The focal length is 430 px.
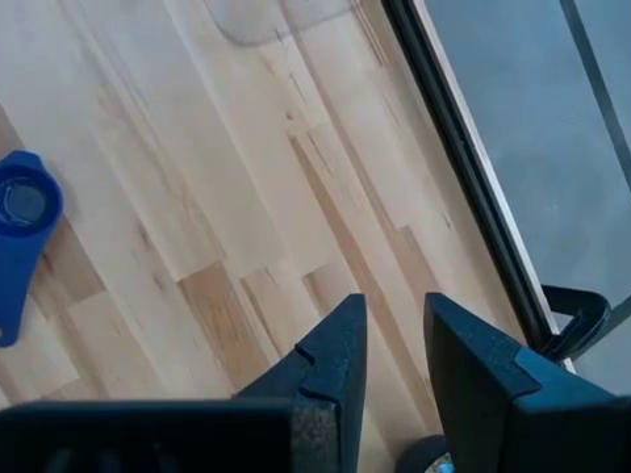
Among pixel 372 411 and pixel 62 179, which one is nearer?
pixel 62 179

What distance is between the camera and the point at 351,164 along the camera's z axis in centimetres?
38.9

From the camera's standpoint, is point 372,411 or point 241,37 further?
point 372,411

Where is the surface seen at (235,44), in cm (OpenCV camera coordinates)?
(-6.6, -16.2, 36.5)

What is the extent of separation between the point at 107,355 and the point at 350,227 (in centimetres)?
21.9

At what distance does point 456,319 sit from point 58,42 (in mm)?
366

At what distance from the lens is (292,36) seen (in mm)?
377

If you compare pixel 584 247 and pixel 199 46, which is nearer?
pixel 199 46

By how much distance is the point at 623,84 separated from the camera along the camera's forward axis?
1.620 meters

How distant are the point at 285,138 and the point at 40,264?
208 millimetres

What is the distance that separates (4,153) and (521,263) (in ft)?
1.476

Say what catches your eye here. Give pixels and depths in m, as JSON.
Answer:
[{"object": "small cup", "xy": [3, 243], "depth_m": 0.303}]

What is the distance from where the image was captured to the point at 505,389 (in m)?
0.058

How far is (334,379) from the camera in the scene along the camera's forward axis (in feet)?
0.207

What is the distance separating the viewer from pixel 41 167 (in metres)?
0.307

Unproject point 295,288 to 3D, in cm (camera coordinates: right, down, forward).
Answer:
(-1.6, 4.5, 37.5)

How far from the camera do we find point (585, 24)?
1.570 meters

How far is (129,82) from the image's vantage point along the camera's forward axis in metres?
0.344
